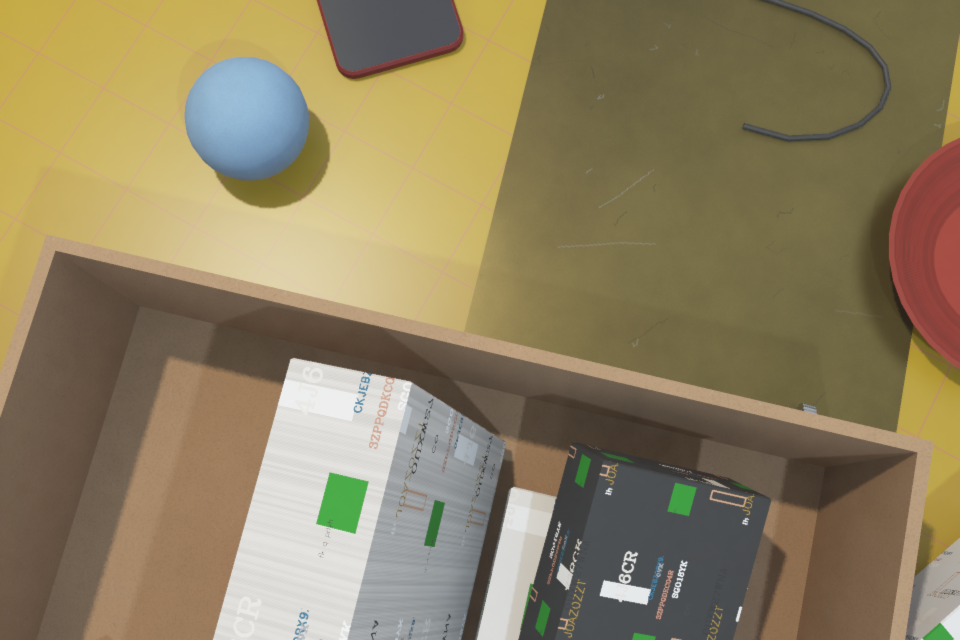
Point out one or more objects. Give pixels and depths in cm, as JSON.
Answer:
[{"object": "ball", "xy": [246, 118], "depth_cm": 52.5}]

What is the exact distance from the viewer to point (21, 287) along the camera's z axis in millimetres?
572

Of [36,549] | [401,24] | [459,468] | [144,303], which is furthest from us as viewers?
[401,24]

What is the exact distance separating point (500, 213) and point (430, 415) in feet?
0.65

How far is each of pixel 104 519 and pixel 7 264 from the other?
0.514ft

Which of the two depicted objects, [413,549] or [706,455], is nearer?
[413,549]

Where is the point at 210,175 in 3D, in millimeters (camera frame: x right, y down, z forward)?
(-156, -83, 586)

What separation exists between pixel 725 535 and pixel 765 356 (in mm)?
140

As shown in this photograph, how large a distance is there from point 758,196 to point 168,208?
339 mm

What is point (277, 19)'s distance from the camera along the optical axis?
0.60 meters

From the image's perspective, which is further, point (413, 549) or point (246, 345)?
point (246, 345)

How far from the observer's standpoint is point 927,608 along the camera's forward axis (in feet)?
1.61

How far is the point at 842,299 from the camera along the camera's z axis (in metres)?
0.57

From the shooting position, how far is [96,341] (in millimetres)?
518

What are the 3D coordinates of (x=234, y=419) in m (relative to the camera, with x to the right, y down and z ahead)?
(-0.134, 0.054, 0.554)

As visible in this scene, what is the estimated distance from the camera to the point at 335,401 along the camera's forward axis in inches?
15.33

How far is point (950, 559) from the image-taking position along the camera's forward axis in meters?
0.53

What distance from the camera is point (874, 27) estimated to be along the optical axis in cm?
60.6
